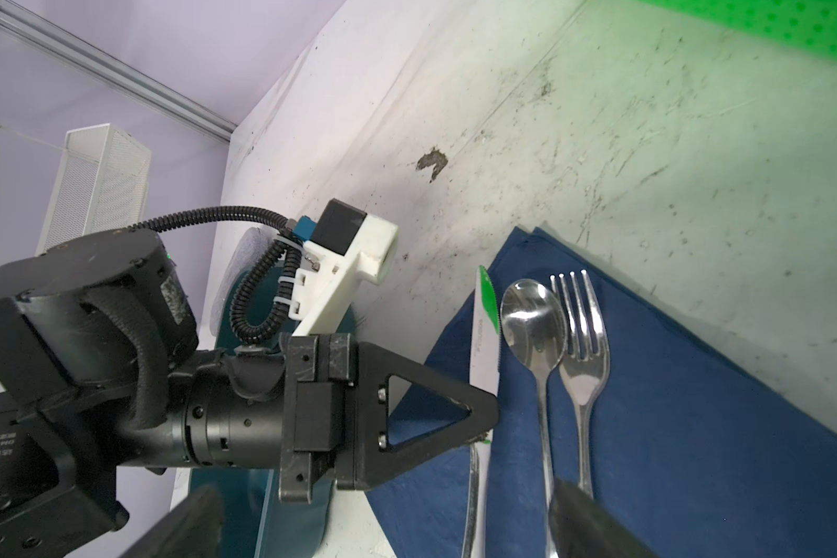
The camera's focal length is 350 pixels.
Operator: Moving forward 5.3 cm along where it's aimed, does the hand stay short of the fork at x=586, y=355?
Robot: yep
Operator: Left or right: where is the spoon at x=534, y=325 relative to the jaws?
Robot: right
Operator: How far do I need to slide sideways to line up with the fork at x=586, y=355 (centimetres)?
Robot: right: 10.4 cm
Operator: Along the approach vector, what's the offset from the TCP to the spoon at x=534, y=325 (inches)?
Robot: 3.8 in
